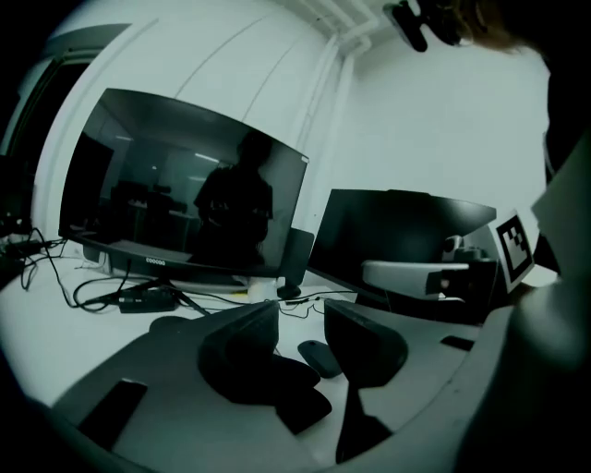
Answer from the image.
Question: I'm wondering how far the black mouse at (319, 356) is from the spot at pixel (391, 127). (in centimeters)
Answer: 115.6 centimeters

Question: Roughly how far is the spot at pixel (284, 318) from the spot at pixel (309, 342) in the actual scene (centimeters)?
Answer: 11.5 centimeters

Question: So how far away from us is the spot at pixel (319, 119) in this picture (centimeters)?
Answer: 66.6 centimeters

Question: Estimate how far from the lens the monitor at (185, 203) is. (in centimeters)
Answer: 24.0 centimeters

